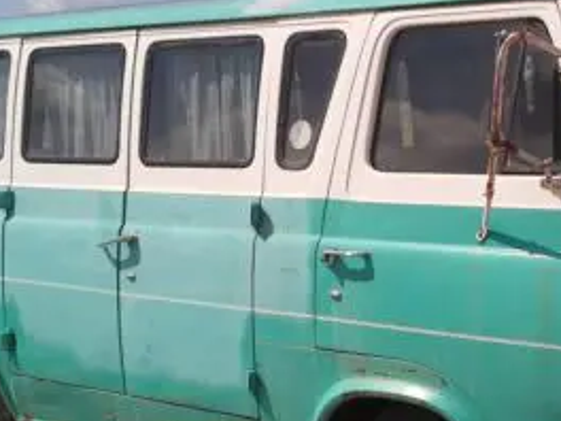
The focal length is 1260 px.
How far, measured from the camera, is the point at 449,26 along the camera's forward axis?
15.4ft

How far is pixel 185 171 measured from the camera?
5.58 m

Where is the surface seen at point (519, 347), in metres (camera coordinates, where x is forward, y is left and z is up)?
(4.33, -0.83, -0.48)

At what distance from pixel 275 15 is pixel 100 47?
111 centimetres

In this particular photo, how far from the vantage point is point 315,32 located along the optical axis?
5126 mm

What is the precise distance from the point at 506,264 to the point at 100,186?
2259mm

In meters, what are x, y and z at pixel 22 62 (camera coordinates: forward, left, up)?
(6.43, 1.26, 0.72)

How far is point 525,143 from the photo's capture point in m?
4.41

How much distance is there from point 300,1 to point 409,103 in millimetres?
704

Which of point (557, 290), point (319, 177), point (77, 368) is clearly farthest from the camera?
point (77, 368)

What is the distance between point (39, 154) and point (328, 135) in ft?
6.13

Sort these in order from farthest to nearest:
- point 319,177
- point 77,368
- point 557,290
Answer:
point 77,368 > point 319,177 > point 557,290

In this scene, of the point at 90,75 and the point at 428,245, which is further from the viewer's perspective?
the point at 90,75

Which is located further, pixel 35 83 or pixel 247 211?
pixel 35 83

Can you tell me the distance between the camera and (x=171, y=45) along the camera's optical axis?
571 centimetres

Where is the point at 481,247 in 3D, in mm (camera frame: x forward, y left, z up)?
(4451, -714, -130)

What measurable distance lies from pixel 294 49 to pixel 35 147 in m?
1.72

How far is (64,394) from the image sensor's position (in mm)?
6137

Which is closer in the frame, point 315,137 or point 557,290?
point 557,290

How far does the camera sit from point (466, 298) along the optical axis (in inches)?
176

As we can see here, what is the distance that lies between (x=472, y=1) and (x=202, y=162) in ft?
4.87

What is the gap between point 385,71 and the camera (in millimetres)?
4884

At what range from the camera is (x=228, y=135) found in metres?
5.45
